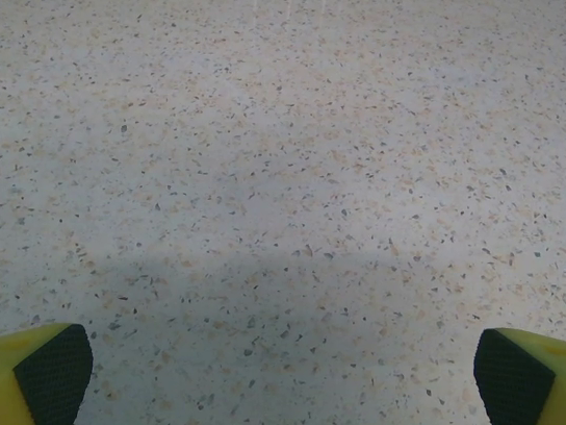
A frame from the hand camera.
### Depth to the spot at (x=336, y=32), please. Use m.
0.294 meters

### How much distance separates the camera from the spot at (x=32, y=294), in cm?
16.3 centimeters

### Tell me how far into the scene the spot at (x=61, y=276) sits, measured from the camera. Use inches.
6.6 inches

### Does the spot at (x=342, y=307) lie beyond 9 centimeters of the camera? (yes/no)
yes

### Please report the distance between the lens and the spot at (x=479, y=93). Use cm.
26.8 centimeters

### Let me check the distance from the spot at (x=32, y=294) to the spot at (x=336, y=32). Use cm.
25.5 centimeters

